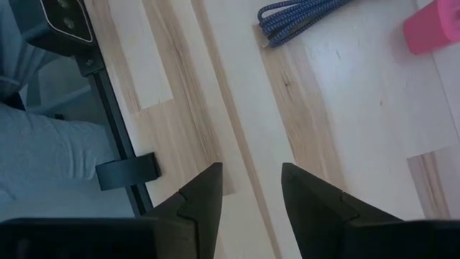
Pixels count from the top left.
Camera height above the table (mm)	212
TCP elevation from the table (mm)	104
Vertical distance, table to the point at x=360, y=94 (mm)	0
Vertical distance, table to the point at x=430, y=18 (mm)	29
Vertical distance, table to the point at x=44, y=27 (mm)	53
